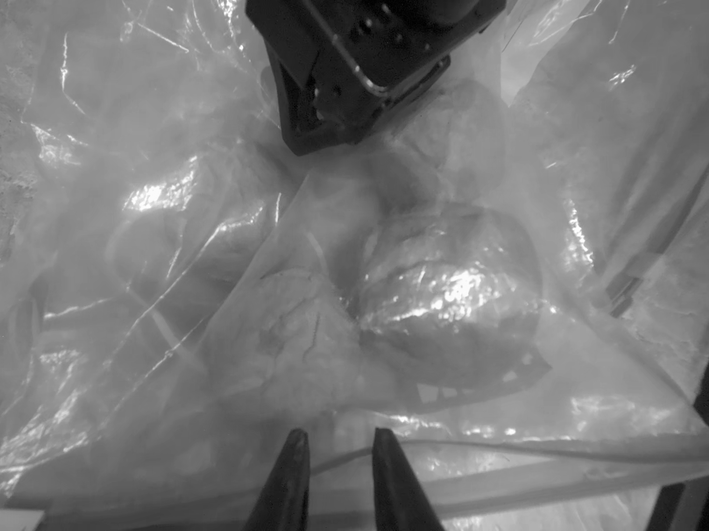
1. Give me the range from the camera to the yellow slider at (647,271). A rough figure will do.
about 6 inches
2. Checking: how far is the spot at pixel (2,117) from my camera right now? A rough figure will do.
about 8 inches
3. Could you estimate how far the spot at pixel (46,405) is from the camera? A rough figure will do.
about 6 inches
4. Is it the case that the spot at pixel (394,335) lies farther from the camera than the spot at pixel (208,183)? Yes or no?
no
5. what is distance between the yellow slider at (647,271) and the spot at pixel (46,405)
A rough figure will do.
about 12 inches
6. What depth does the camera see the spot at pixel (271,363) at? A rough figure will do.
about 4 inches
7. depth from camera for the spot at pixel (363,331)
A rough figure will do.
about 4 inches
